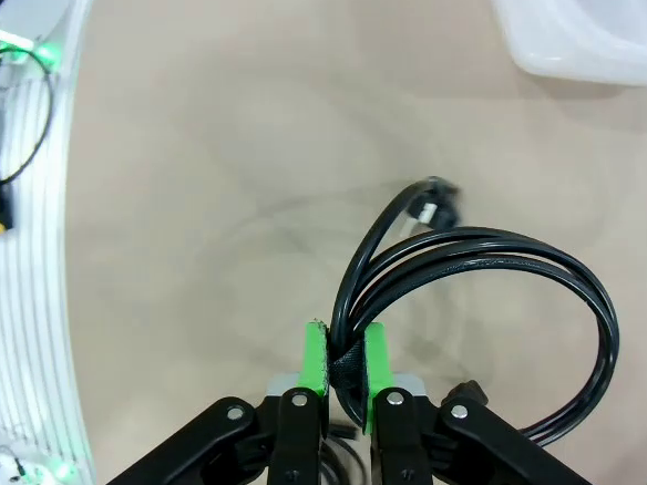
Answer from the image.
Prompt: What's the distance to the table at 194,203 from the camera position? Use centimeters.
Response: Around 28.5 centimeters.

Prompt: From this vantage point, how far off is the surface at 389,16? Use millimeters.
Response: Roughly 263 millimeters.

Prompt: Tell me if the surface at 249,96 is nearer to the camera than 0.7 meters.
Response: Yes

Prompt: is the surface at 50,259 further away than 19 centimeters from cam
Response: Yes

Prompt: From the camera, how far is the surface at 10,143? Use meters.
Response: The surface at 10,143 sits about 0.452 meters away.

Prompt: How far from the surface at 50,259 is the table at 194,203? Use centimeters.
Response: Somewhere around 33.2 centimeters.

